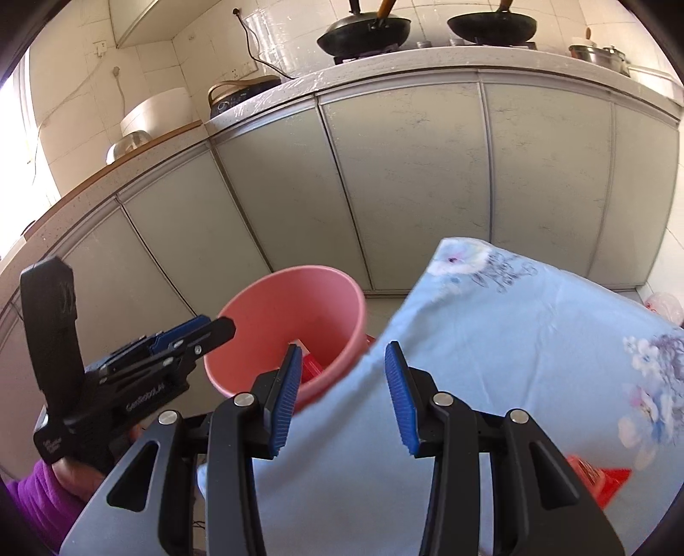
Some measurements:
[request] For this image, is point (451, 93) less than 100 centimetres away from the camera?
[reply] Yes
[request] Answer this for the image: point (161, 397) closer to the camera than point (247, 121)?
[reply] Yes
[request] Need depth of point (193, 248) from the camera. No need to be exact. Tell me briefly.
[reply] Looks like 65 centimetres.
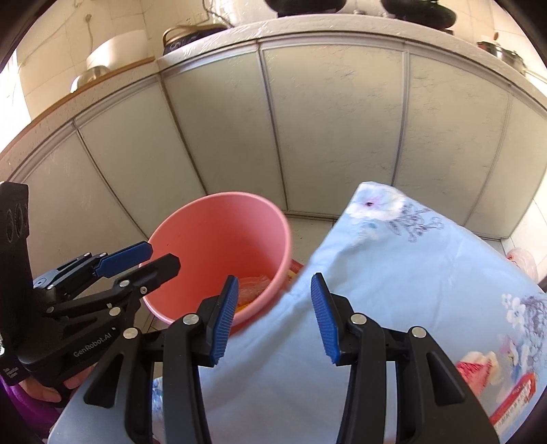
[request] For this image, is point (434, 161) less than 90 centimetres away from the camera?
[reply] Yes
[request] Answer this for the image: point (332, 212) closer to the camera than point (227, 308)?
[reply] No
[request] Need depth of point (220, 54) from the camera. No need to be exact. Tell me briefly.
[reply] Looks like 45 centimetres.
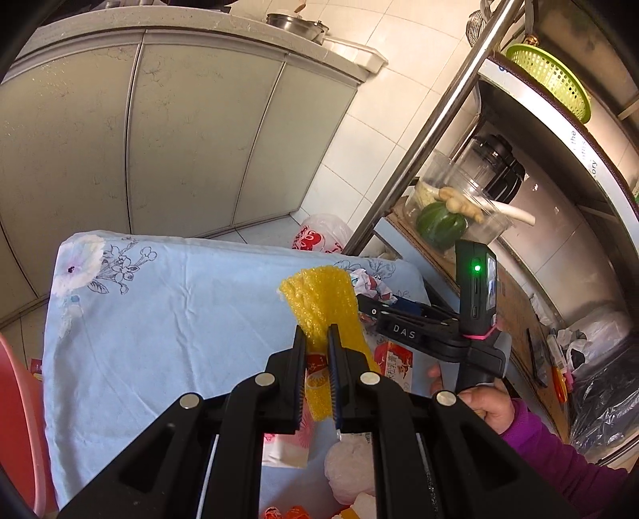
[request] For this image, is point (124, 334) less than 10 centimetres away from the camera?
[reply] No
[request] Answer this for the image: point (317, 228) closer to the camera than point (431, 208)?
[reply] No
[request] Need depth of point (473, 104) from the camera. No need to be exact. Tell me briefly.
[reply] Looks like 52 centimetres.
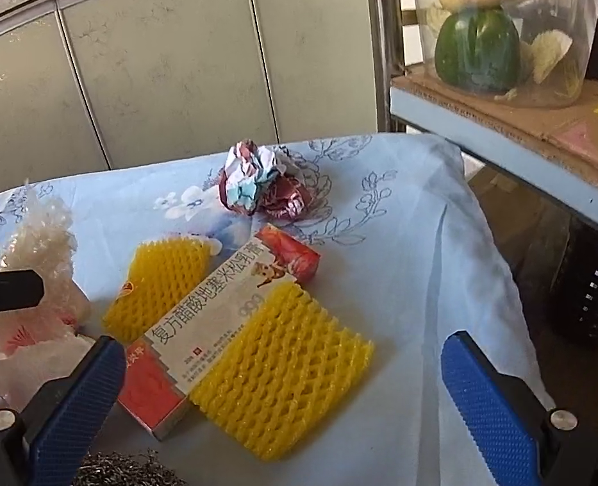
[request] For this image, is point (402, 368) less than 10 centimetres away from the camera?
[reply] No
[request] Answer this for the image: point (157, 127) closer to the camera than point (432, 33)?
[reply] No
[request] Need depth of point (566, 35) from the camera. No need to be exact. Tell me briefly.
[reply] Looks like 27 centimetres.
